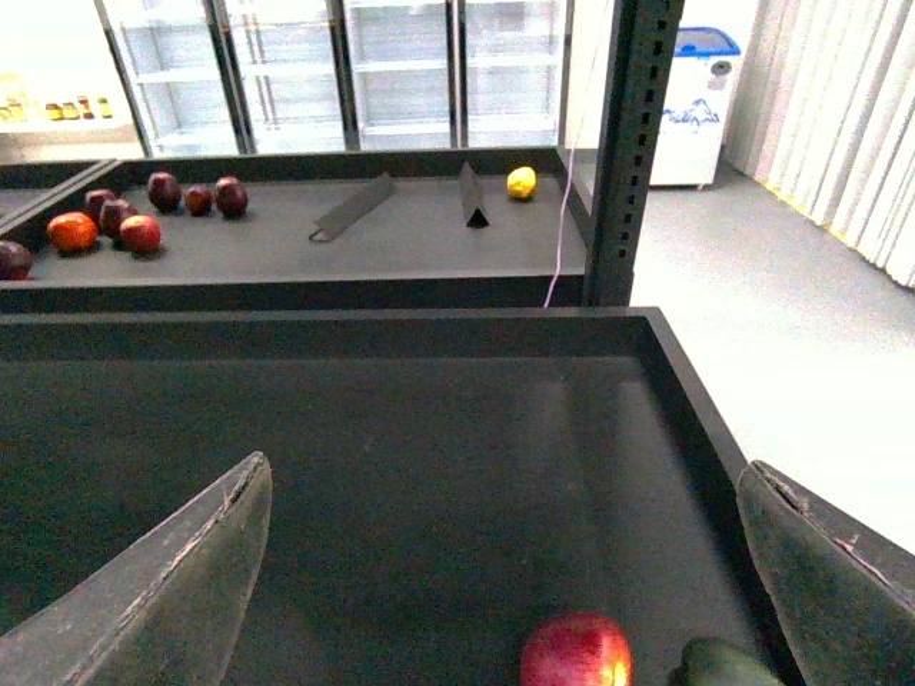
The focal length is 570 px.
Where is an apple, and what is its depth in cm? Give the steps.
Pixel: (576, 649)
Edge pixels: (523, 649), (629, 649)
Span in the image = 629 − 523 = 106 px
True span ≈ 7.8 cm
Depth = focal length × true span / span in the image = 570 × 7.8 / 106 = 41.9 cm
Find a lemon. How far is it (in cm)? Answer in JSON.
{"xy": [522, 179], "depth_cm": 134.9}
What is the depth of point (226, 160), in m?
1.50
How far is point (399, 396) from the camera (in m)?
0.76
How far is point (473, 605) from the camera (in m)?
0.51
